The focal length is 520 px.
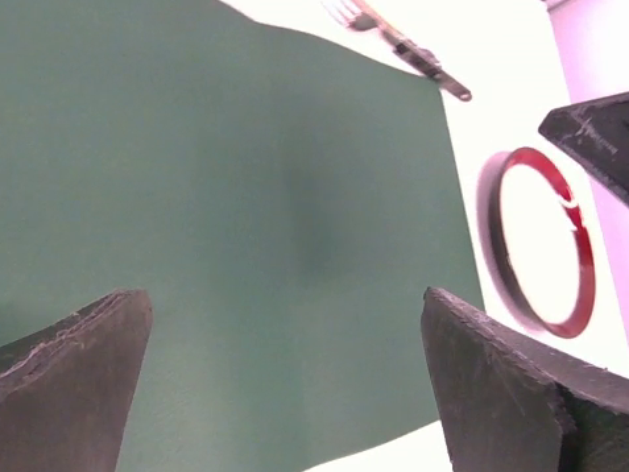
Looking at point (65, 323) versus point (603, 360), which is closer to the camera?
point (65, 323)

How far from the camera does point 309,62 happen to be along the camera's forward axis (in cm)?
38.8

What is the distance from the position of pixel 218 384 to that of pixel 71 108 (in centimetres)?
16.4

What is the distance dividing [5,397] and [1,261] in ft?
0.573

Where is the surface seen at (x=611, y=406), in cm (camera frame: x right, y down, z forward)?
(3.8, 2.2, 6.9)

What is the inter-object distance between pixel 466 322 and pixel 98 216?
0.200 metres

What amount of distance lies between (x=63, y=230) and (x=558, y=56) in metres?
0.742

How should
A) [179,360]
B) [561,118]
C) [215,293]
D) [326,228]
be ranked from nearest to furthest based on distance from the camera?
[561,118]
[179,360]
[215,293]
[326,228]

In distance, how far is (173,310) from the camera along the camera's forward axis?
270mm

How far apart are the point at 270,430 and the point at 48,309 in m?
0.141

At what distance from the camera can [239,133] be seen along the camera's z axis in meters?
0.327

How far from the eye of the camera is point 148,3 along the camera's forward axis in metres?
0.303

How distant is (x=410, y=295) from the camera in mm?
407

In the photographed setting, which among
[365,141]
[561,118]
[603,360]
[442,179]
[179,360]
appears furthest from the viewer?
[603,360]

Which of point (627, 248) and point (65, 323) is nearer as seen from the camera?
point (65, 323)

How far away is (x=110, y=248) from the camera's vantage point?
0.254 meters

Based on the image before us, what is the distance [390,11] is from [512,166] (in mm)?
202

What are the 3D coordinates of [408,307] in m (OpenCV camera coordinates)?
(0.071, 0.055, 0.402)

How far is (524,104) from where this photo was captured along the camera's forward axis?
634 millimetres

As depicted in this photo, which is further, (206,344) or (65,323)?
(206,344)

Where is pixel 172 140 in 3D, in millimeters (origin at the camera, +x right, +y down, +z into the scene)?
(-82, -55, 293)

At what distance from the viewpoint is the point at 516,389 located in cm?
9.0

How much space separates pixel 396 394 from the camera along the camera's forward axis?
372 mm
